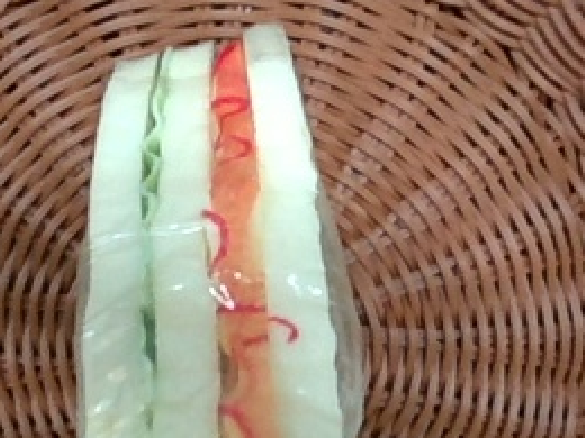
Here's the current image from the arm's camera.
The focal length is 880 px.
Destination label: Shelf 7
Please report the distance between the lens and the sandwich near (217, 405). Round it. Don't use digits.
Fifteen centimetres
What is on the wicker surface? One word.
Sandwich
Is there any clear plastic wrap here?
Yes, clear plastic wrap covers the food.
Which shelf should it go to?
Shelf 7
Which lies at a shorter distance from the camera: point (419, 61) or point (264, 425)?
Point (264, 425)
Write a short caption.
A plastic-wrapped sandwich rests in a brown woven basket.
